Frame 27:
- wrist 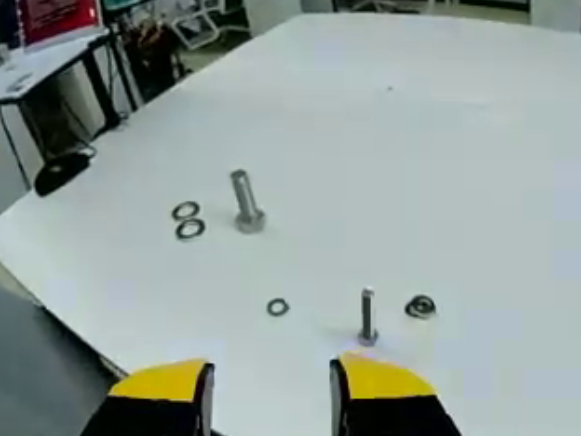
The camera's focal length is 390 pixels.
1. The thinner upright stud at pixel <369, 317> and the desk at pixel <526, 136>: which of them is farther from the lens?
The desk.
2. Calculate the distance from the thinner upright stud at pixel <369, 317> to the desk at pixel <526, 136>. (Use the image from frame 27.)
Approximately 392 millimeters.
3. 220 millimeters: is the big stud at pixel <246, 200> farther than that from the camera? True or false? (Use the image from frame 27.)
True.
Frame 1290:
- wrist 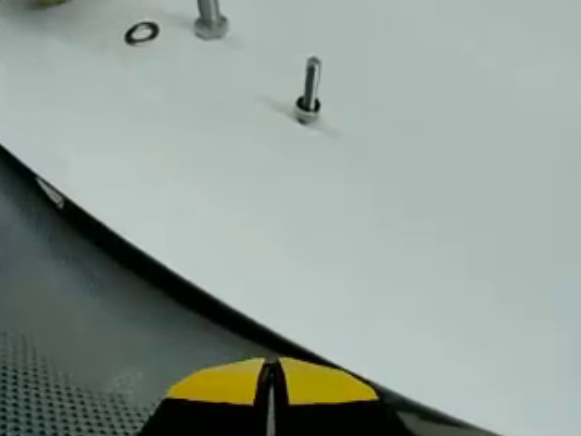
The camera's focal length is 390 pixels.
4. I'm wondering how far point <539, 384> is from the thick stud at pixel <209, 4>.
Approximately 415 millimeters.
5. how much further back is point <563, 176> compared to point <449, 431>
Approximately 79 millimeters.
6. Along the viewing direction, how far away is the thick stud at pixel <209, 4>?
Approximately 314 millimeters.
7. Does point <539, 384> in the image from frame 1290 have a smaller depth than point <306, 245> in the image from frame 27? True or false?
True.
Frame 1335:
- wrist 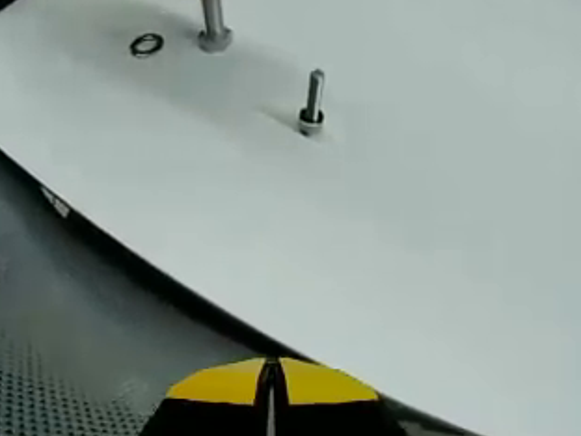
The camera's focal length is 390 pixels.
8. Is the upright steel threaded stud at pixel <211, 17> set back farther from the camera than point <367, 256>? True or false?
True.
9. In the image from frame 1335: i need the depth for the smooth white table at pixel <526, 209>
Approximately 288 millimeters.
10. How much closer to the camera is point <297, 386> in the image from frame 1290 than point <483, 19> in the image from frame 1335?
309 millimeters.
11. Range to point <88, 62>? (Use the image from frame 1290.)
Approximately 330 millimeters.
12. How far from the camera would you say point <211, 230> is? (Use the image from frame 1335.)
Approximately 271 millimeters.
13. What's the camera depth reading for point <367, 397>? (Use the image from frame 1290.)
Approximately 92 millimeters.
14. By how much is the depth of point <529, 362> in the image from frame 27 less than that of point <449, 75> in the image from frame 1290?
85 millimeters.
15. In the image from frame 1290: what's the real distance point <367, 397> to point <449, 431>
Approximately 187 millimeters.
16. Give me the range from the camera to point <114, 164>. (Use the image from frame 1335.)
Approximately 291 millimeters.
